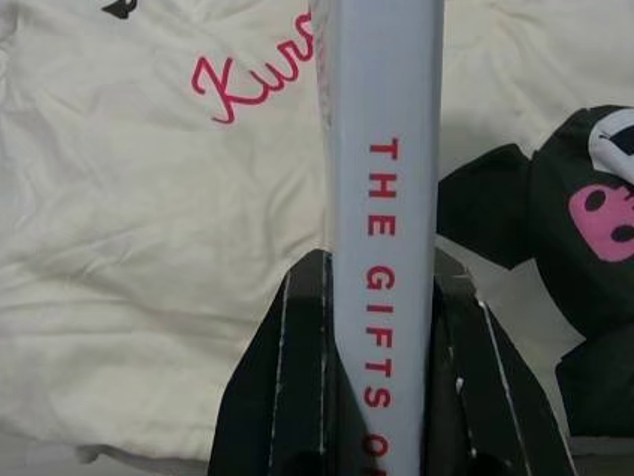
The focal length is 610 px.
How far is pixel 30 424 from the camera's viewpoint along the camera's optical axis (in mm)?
369

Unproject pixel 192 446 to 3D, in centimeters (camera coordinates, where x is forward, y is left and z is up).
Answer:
(33.0, 6.6, -11.1)

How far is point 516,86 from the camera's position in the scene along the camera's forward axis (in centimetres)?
33.2

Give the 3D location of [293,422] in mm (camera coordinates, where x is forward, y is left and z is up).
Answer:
(65, 2, -19)

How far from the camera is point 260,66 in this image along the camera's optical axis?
35.9 centimetres

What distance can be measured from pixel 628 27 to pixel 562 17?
1.39 inches

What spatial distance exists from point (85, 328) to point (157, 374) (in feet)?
0.167

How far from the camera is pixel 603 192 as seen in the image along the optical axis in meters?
0.309

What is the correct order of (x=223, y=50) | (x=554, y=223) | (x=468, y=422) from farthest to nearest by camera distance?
(x=223, y=50)
(x=554, y=223)
(x=468, y=422)

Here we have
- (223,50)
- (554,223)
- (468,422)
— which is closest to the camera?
(468,422)

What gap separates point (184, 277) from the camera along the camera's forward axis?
326mm

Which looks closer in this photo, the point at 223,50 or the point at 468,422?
the point at 468,422

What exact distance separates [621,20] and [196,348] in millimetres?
296

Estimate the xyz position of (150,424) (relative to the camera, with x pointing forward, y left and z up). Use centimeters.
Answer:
(33.7, 8.9, -10.1)

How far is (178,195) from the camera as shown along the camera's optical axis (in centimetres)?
33.3

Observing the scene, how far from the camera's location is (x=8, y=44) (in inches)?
16.13

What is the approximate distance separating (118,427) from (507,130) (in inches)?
10.41

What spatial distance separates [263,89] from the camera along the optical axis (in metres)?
0.354

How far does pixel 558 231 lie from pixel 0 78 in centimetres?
36.7

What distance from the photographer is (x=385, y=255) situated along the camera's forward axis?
2.82 inches

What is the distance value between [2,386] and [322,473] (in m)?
0.366

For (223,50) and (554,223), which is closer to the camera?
(554,223)

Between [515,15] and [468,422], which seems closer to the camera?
[468,422]
